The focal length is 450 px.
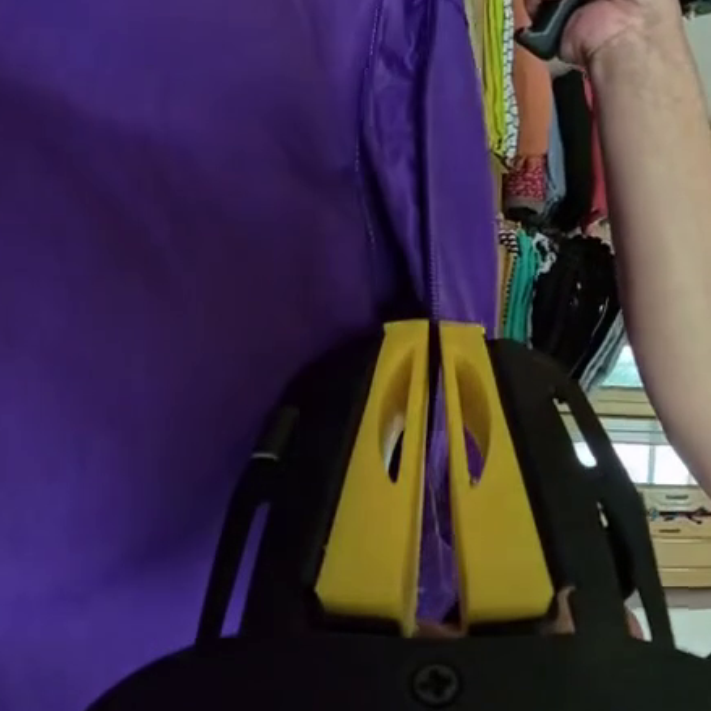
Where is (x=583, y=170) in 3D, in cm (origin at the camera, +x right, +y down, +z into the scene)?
(55.5, -46.4, 97.8)

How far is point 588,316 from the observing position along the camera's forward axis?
0.982 meters

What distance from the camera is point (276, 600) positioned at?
6.6cm

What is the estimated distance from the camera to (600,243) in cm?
97.2

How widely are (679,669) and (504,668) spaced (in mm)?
24

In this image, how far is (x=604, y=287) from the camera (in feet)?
3.167

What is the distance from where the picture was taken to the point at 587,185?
3.237 feet

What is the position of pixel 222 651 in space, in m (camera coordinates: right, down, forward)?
(-0.019, 0.039, 0.053)

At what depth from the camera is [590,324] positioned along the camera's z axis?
3.221ft

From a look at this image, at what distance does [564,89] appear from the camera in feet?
3.110

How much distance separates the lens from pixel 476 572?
0.066 m

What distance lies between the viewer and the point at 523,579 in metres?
0.063

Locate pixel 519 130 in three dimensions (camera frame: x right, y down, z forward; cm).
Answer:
(28.6, -41.1, 72.8)

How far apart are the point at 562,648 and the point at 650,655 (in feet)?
0.041
